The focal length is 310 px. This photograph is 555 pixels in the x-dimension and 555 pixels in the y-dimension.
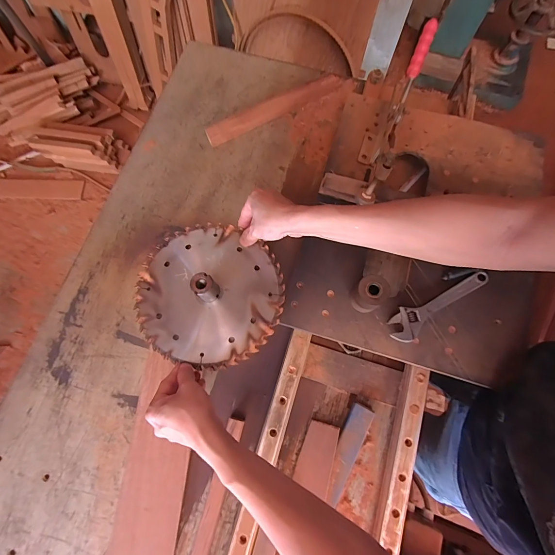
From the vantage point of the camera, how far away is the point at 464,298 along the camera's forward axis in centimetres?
51.5

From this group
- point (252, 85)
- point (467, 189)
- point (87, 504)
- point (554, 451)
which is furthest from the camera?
point (252, 85)

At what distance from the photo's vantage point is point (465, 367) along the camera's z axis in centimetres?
49.5

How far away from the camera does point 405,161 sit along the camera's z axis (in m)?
0.64

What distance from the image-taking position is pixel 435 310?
1.684 feet

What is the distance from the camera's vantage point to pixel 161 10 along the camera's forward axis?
1.16 m

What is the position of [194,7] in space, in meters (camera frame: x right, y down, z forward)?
(-0.312, -1.021, 1.167)

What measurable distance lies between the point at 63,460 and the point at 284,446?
367 mm

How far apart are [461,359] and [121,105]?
1.85 meters

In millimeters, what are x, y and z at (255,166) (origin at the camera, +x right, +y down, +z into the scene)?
(-46, -237, 660)

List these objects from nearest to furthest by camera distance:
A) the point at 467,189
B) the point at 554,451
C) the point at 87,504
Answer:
the point at 554,451 < the point at 87,504 < the point at 467,189

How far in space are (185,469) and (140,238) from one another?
1.396 feet

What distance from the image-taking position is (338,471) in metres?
0.49

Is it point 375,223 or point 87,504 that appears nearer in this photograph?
point 375,223

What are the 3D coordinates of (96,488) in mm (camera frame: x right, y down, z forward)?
(-294, 343, 502)

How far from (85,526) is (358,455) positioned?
450mm

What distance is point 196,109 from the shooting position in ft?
2.32

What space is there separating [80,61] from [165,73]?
51.5 centimetres

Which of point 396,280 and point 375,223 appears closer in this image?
point 375,223

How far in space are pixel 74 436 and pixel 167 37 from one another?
1413mm

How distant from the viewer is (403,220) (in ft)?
1.19

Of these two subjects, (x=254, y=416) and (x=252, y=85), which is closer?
(x=254, y=416)

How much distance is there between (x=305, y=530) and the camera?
0.31m
